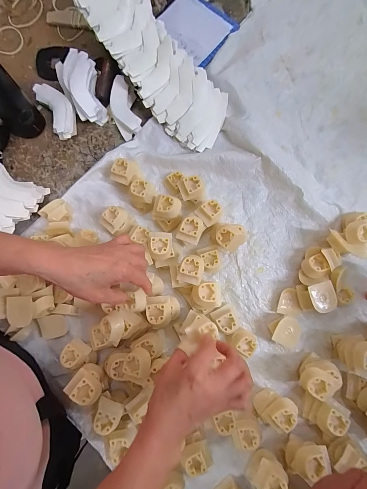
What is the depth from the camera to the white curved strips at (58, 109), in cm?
50.7
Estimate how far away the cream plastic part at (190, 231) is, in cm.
42.0
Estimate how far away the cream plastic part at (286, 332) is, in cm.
42.5
